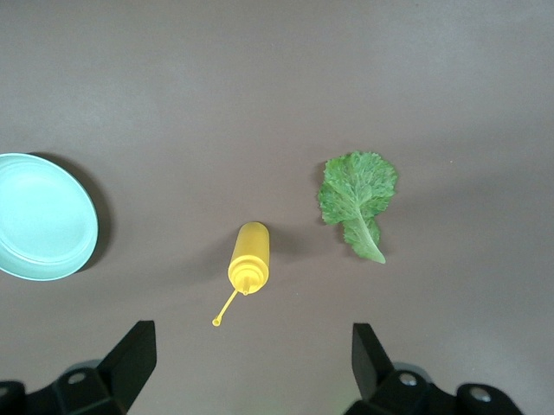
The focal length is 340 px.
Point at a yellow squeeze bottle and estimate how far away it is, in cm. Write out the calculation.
Pixel: (248, 267)
Opposite edges: (228, 271), (265, 282)
Span in the image = sqrt((265 - 228)**2 + (282 - 271)**2) = 39 px
Actual span ~ 4.4 cm
Depth = focal length * actual span / span in the image = 340 * 4.4 / 39 = 38.4 cm
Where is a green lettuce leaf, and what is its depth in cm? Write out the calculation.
Pixel: (357, 190)
Opposite edges: (349, 243), (362, 152)
Span in the image = sqrt((362 - 349)**2 + (243 - 152)**2) = 92 px
Actual span ~ 13.7 cm
Depth = focal length * actual span / span in the image = 340 * 13.7 / 92 = 50.6 cm
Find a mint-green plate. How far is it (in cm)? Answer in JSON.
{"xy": [48, 220], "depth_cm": 51.2}
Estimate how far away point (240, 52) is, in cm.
45.3
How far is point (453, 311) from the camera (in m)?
0.569
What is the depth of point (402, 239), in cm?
53.1
